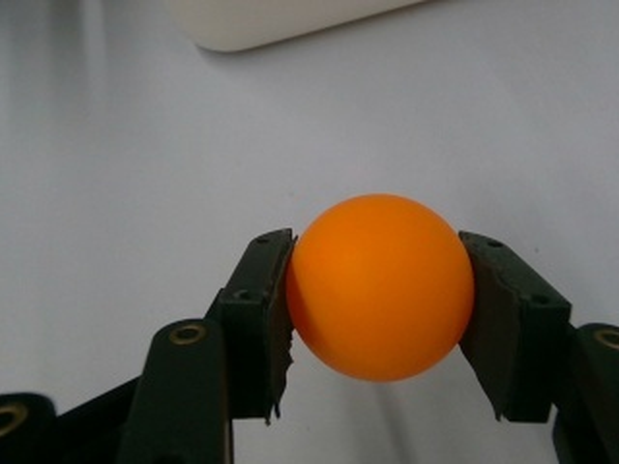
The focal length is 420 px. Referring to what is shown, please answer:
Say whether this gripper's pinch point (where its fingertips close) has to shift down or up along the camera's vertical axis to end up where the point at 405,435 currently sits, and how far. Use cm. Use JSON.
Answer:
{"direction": "down", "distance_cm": 6.3}

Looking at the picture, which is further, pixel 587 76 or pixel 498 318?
pixel 587 76

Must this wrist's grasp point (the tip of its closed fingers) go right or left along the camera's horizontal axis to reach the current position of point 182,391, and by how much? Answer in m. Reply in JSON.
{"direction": "left", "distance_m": 0.030}

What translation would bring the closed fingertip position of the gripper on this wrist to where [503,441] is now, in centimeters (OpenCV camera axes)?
(5.0, 6.3, 2.4)

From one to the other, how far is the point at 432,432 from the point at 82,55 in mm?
263

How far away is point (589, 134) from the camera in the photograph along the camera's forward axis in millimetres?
184

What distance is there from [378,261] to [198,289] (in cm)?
12.3

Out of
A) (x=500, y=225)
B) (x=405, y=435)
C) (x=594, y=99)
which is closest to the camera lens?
(x=405, y=435)

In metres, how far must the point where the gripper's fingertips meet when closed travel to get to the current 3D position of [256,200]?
0.089

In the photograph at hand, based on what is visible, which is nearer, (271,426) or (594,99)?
(271,426)

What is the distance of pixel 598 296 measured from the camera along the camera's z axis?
0.152m

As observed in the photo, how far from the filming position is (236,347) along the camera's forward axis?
0.213ft

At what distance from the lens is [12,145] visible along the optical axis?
0.221m

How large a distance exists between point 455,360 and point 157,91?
196mm

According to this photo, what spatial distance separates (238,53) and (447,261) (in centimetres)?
20.3

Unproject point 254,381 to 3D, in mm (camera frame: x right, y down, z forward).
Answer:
(-9, 24, 67)

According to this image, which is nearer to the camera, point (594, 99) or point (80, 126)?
point (594, 99)

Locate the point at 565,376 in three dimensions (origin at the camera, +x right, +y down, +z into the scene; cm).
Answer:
(4.0, 2.2, 6.3)

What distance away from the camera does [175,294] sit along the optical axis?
174mm

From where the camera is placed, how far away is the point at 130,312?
0.174 m

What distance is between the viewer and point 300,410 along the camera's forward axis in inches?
5.82

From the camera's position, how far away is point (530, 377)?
0.064 meters

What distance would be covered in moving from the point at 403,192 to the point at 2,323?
0.176 metres

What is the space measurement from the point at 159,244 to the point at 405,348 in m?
0.144

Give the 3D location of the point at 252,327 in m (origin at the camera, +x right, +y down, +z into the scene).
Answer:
(-0.009, 0.014, 0.064)

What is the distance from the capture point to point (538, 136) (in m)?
0.187

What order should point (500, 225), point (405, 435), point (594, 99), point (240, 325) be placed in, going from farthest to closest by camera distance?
1. point (594, 99)
2. point (500, 225)
3. point (405, 435)
4. point (240, 325)
